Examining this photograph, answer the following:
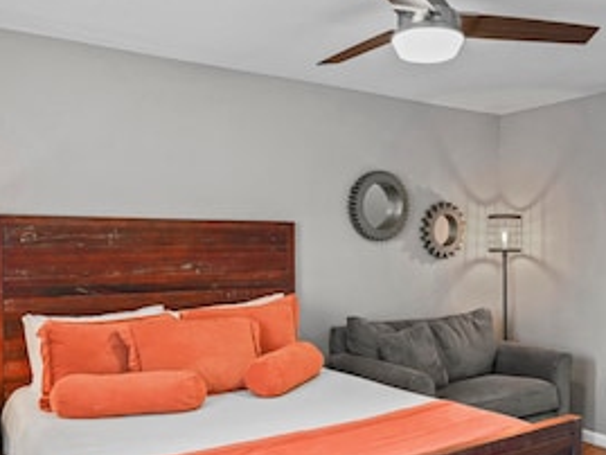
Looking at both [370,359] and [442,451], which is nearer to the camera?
[442,451]

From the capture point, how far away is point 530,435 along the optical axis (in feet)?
7.63

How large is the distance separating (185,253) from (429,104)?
7.15 feet

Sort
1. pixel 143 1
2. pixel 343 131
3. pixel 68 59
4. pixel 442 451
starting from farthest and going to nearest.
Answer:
pixel 343 131
pixel 68 59
pixel 143 1
pixel 442 451

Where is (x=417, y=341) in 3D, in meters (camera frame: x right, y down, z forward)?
(0.74, 0.72, 4.33)

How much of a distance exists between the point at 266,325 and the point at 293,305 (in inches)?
12.2

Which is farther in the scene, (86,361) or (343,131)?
(343,131)

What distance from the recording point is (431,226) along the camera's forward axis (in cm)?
505

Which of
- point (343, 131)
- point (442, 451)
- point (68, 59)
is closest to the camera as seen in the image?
point (442, 451)

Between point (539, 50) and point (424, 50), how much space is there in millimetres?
1537

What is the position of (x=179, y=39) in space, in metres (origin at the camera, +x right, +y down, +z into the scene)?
(-0.62, -0.97, 3.69)

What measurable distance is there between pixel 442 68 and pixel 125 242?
6.77 ft

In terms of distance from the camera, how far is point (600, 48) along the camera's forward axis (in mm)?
3592

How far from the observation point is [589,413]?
4.71m

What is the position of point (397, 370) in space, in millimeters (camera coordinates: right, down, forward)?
(544, 805, 3873)

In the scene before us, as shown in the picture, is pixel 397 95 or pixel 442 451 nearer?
pixel 442 451

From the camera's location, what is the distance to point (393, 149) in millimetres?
4919

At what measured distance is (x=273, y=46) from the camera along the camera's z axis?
12.3 feet

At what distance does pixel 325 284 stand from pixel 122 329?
1.63 m

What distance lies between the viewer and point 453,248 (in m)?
5.19

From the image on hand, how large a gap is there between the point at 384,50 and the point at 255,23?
2.48 ft

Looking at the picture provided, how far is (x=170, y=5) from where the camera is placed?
319 cm

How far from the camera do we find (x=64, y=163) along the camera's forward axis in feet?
12.3
